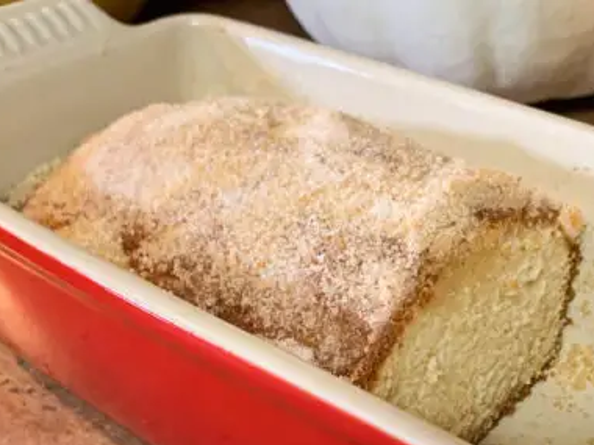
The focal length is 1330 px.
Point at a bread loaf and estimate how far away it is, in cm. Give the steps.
Pixel: (332, 247)
Edge pixels: (64, 158), (561, 327)
Size in pixels = sqrt((561 - 64)^2 + (327 - 158)^2) = 525 px
True size: about 13.8 cm
Distance = focal length * true size / size in pixels = 1330 * 13.8 / 525 = 35.0 cm
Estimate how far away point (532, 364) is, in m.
0.377
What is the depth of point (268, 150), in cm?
37.2
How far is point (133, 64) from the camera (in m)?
0.430
